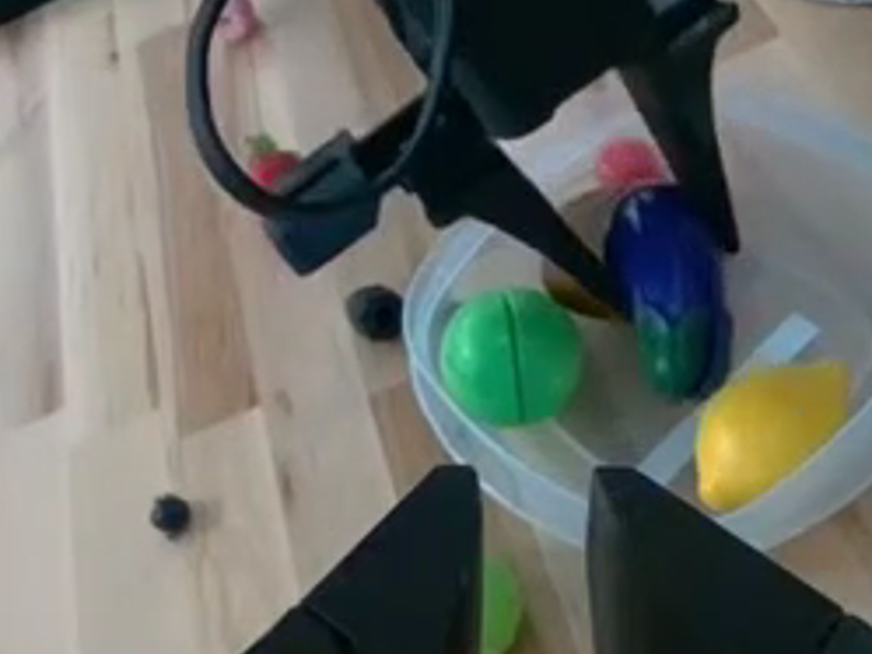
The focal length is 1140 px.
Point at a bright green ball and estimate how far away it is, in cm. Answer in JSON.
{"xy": [513, 354], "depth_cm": 37.4}
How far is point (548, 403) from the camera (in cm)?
38.3
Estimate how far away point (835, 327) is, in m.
0.400
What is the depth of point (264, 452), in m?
0.450
